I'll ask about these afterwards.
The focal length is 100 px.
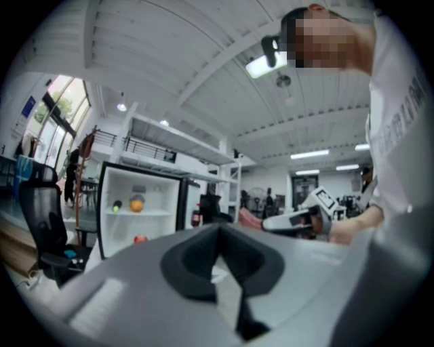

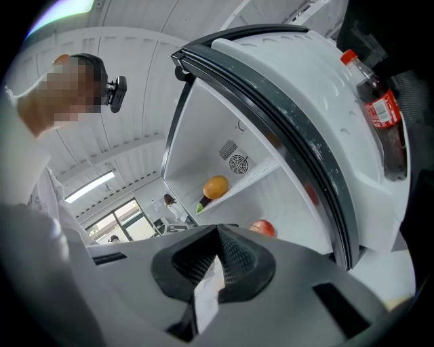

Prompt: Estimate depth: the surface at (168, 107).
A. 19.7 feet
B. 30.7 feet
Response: A

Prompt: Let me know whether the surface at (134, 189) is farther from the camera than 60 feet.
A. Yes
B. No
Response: B

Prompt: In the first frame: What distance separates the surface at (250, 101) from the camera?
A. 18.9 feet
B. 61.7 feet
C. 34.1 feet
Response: A

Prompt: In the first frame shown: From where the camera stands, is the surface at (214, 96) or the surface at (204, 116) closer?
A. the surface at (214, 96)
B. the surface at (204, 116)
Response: A

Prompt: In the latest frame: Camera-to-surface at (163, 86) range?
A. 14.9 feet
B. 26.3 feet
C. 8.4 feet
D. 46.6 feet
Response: A

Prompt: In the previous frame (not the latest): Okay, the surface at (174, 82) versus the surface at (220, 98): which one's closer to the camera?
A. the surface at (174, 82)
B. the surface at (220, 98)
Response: A

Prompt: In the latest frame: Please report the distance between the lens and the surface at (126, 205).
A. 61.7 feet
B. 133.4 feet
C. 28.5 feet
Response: C

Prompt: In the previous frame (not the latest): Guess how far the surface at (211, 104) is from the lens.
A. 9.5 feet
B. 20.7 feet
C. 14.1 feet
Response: B

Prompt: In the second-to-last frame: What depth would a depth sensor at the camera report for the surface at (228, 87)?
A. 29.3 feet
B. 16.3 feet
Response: B

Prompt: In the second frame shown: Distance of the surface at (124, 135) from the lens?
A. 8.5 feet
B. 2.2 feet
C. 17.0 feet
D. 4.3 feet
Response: C

